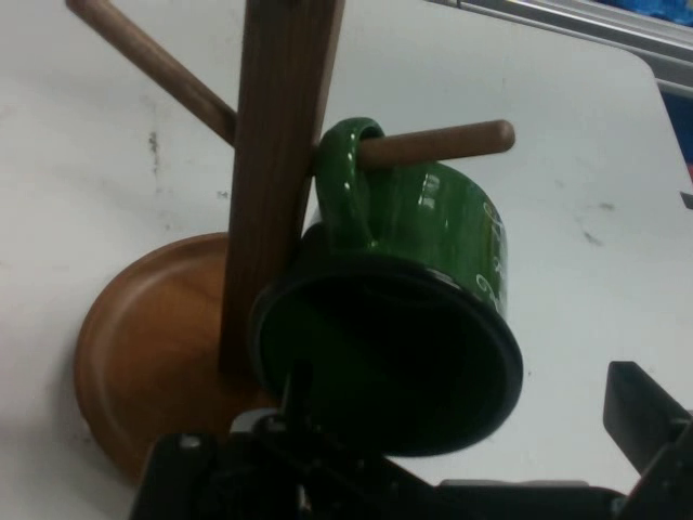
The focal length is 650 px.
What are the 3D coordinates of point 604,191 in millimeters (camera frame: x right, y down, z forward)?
(183, -49, 470)

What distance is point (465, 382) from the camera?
0.747 feet

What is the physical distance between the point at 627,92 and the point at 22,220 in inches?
18.94

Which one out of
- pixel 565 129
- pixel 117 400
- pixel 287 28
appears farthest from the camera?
pixel 565 129

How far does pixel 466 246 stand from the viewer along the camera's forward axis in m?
0.211

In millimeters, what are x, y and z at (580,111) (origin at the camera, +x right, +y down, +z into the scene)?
(189, -120, 535)

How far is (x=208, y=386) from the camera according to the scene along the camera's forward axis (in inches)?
11.68

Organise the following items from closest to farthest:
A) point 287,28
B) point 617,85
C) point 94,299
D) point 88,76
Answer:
point 287,28
point 94,299
point 88,76
point 617,85

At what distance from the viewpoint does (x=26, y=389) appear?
29.4cm

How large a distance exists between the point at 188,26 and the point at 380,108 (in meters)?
0.164

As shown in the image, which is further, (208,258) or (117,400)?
(208,258)

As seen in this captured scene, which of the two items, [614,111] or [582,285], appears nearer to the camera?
[582,285]

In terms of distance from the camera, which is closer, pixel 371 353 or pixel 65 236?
pixel 371 353

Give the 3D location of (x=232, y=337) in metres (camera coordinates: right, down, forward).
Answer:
(-0.048, 0.033, 0.275)

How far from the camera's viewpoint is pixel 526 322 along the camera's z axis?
376 millimetres

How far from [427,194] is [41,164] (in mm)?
269

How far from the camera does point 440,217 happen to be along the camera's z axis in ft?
0.695

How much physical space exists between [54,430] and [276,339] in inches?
4.73

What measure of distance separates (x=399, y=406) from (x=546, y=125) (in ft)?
1.115

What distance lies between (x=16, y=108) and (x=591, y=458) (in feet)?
1.276

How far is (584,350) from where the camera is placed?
0.369m

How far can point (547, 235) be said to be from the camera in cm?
42.8

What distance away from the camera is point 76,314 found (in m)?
0.324
